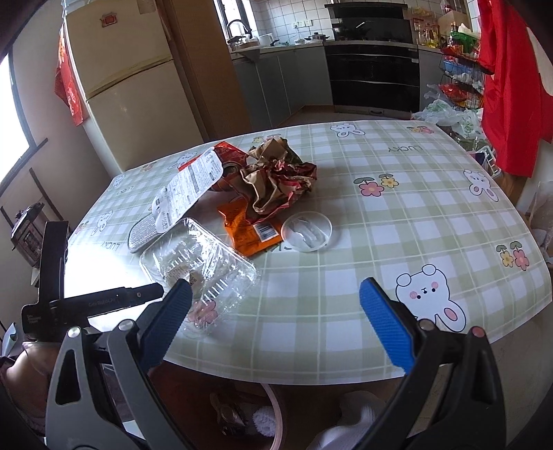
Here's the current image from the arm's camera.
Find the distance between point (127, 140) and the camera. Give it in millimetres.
691 millimetres
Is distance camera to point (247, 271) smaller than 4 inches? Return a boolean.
False
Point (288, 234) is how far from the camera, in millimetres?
281 millimetres
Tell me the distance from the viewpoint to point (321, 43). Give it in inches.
57.6 inches
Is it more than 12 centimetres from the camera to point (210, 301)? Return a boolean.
True
